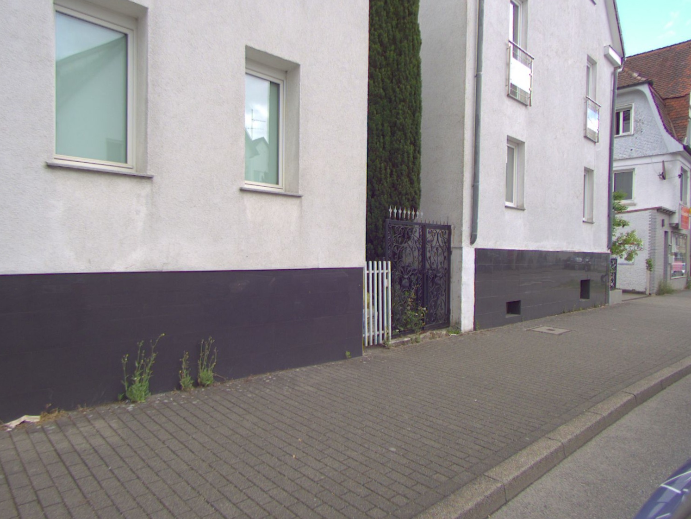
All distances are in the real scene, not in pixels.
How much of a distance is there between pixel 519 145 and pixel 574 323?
12.4 ft

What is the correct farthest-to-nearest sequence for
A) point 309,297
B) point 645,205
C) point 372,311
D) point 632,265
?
point 645,205 → point 632,265 → point 372,311 → point 309,297

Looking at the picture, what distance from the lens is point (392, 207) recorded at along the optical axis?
7102mm

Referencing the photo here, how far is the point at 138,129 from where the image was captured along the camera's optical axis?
13.9ft

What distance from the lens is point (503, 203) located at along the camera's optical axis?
9.39 m

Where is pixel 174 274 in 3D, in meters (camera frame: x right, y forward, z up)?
(-1.62, 4.24, -0.13)

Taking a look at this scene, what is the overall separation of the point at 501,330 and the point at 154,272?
6.53m

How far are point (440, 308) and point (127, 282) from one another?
5983 mm

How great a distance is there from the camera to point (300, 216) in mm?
5414

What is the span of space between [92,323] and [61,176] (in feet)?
3.89

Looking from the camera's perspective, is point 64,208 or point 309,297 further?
point 309,297

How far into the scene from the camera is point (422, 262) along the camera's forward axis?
7.80 m

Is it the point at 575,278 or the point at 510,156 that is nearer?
the point at 510,156

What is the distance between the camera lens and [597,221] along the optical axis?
44.7ft

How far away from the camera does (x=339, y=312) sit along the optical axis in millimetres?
5889

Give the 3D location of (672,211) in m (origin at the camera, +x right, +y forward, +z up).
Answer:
(14.09, 21.17, 2.00)

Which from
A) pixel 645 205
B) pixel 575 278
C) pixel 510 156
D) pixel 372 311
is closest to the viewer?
pixel 372 311

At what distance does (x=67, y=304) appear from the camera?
358 centimetres

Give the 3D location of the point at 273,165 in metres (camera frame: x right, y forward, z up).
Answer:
(-0.89, 5.62, 1.12)

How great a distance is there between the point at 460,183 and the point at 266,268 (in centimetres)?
462

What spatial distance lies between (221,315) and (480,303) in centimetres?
560

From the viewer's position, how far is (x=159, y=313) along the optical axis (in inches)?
163
